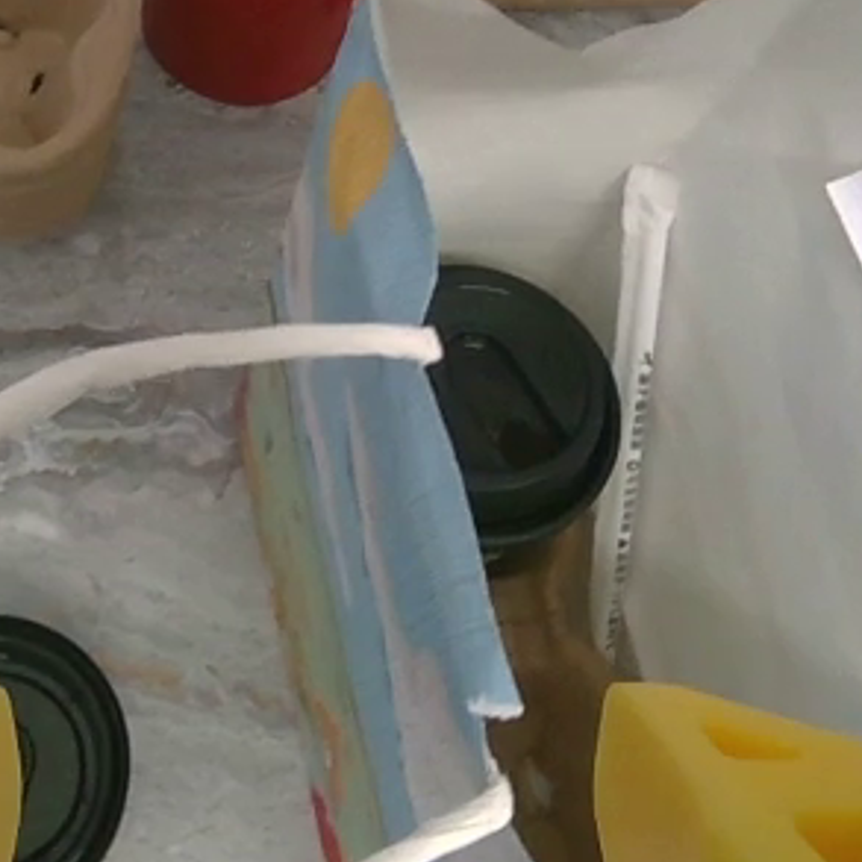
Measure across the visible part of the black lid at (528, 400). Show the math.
Actual size ≈ 7.6 cm
Opposite edges: (490, 273), (566, 523)
Apparent size = √((566 − 490)² + (523 − 273)²) = 261 px
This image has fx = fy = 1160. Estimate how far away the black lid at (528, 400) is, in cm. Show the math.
Distance = focal length × actual size / apparent size = 1160 × 7.6 / 261 = 33.8 cm
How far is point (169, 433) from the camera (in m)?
0.444
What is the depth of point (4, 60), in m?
0.429
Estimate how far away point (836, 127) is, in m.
0.252
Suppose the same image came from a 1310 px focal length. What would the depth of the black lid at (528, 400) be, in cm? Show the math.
Distance = focal length × actual size / apparent size = 1310 × 7.6 / 261 = 38.1 cm
